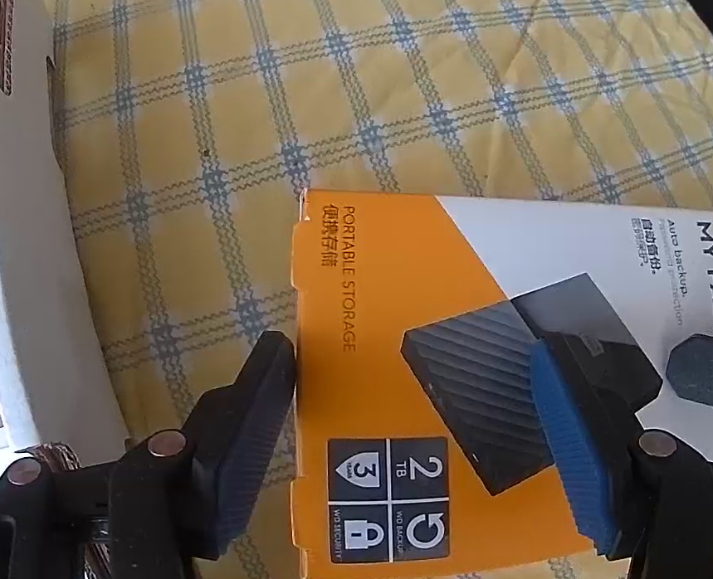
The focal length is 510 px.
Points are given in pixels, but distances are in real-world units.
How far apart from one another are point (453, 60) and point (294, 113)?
0.071 meters

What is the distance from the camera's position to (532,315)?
12.7cm

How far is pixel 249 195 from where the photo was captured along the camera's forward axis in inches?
6.69

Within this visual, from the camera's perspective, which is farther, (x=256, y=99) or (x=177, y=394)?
(x=256, y=99)

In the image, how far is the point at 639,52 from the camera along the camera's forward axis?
209 millimetres

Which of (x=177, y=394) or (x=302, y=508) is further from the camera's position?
(x=177, y=394)

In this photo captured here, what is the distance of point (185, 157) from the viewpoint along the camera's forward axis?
17.0 centimetres

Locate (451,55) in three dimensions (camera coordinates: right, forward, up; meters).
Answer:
(0.038, 0.193, 0.096)

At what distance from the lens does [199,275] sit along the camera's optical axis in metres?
0.162

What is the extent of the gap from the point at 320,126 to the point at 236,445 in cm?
12.8

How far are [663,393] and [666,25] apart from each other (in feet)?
0.709

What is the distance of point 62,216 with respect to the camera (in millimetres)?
147

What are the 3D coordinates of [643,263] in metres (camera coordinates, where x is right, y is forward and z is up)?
(0.084, 0.134, 0.006)

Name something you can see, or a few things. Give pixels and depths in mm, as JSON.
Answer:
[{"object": "open cardboard box", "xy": [12, 211], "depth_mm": 105}, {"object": "hard drive box", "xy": [460, 386], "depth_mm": 121}, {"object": "yellow checked tablecloth", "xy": [377, 12], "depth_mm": 194}]

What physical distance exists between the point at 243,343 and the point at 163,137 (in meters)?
0.080

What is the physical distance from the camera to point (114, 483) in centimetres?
7.1

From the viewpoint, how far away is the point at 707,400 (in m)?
0.116

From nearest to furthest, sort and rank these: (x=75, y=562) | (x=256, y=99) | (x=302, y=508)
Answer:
(x=75, y=562) < (x=302, y=508) < (x=256, y=99)
